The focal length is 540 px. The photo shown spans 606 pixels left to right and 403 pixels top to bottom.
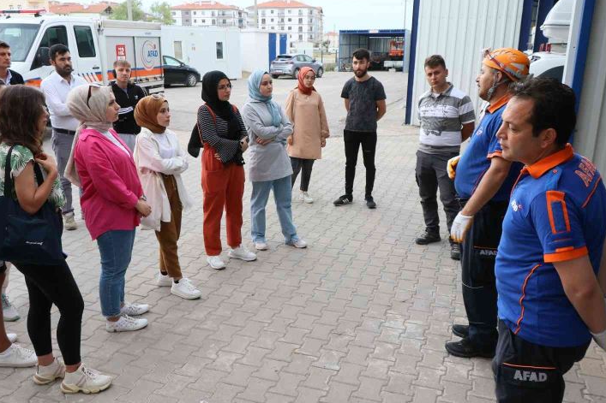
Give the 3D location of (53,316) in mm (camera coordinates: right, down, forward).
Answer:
(-1906, 878, 4112)

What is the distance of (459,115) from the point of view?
524cm

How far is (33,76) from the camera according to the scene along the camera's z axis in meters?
12.2

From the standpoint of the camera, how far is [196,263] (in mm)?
5177

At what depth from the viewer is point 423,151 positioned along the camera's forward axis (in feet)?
18.0

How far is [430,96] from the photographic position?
5.35 metres

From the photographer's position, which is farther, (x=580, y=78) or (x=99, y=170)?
(x=580, y=78)

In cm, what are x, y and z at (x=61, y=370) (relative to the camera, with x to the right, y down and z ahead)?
(-148, 104, 330)

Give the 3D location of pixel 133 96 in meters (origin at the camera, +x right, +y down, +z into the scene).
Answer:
(-1.94, -1.20, 6.17)

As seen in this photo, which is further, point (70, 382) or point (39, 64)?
point (39, 64)

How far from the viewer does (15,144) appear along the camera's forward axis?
284 centimetres

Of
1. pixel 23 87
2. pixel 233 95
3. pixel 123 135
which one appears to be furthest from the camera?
pixel 233 95

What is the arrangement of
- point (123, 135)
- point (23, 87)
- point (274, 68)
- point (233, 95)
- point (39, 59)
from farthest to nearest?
point (274, 68), point (233, 95), point (39, 59), point (123, 135), point (23, 87)

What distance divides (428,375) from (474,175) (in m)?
1.30

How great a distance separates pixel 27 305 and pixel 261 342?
6.56 ft

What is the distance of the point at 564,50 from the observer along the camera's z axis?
318 inches

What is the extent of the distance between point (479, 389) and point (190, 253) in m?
3.17

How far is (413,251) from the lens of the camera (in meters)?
5.54

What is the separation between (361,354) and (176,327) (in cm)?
138

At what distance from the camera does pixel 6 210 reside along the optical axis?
283 centimetres

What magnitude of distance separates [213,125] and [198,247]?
1473 millimetres

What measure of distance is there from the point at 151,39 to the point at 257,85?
12293 millimetres
